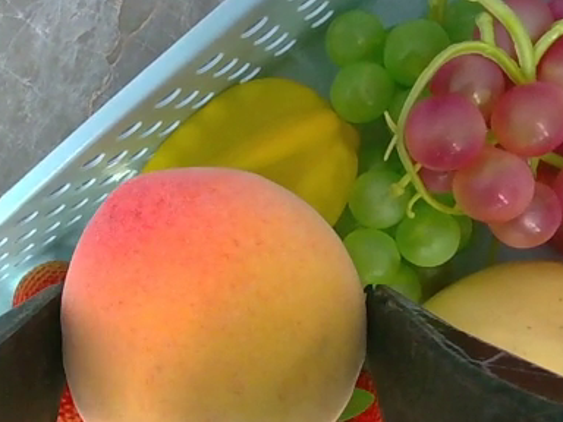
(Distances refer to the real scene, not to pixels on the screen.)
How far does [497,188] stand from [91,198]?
135 mm

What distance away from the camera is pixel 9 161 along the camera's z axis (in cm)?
24.2

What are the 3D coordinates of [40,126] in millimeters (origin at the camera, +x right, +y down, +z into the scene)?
(-103, -36, 236)

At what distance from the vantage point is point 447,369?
0.323 feet

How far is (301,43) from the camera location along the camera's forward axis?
19.7cm

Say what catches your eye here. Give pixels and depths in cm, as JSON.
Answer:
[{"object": "basket", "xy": [195, 63], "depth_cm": 14.5}, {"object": "peach", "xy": [210, 299], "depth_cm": 10.8}]

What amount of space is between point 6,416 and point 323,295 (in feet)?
0.211

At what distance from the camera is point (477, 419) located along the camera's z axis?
0.087 metres

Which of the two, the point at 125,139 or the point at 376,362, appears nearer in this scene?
the point at 376,362

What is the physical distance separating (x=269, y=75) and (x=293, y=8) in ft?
0.182

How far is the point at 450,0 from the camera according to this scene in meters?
0.194

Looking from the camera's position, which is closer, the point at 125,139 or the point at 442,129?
the point at 442,129

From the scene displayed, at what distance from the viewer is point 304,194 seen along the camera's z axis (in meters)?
0.171

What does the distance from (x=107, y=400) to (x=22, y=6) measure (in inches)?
7.25

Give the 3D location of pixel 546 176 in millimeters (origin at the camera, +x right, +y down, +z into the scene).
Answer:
(70, -9, 160)

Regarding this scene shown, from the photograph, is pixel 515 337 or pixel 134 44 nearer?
pixel 515 337

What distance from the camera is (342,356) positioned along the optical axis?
0.393ft

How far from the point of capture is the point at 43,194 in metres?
0.158
